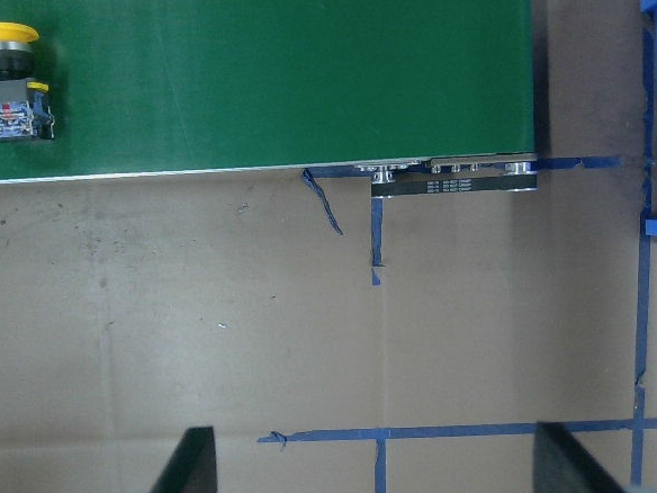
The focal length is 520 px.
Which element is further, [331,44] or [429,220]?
[429,220]

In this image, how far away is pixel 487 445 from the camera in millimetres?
480

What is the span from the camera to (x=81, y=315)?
0.471m

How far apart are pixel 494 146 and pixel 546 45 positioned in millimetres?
133

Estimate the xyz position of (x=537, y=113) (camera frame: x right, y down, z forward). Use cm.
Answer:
(18.0, -11.5, 45.0)

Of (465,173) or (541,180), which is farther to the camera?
(541,180)

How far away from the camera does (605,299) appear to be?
0.466 m

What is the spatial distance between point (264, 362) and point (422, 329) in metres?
0.145

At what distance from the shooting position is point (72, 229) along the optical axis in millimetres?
463

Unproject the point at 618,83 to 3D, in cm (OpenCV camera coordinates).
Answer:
(24.9, -14.0, 44.7)

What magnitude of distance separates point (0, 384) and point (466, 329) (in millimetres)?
427

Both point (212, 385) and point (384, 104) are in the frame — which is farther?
point (212, 385)

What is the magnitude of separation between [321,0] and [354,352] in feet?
0.954

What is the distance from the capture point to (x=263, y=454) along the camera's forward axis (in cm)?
48.3

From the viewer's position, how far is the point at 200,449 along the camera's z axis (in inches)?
5.17

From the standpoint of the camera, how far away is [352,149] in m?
0.384

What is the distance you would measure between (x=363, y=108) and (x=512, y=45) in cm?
11.7

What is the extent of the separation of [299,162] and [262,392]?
0.219m

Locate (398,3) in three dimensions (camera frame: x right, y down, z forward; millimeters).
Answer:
(51, -175, 376)

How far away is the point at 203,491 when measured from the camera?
0.132 meters

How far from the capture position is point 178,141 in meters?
0.385
